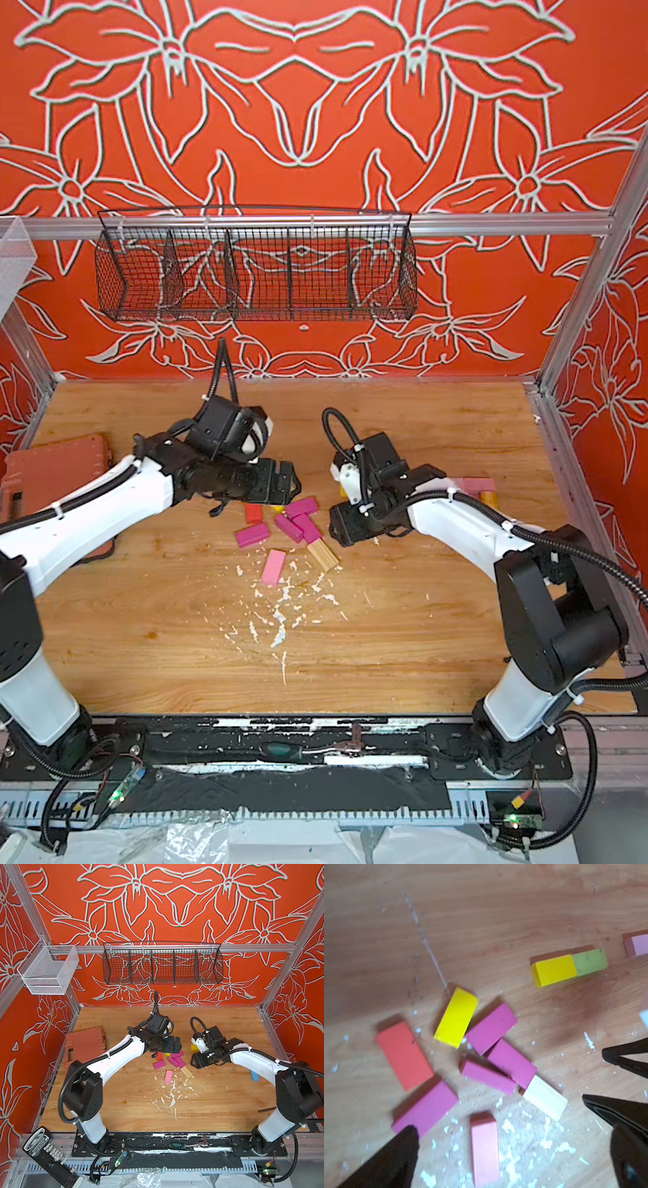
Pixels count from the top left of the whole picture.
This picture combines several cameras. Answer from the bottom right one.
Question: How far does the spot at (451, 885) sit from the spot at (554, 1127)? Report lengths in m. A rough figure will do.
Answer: 0.31m

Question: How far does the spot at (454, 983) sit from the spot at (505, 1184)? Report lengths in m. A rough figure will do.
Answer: 0.23m

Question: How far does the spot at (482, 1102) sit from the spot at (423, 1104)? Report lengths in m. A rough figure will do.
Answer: 0.06m

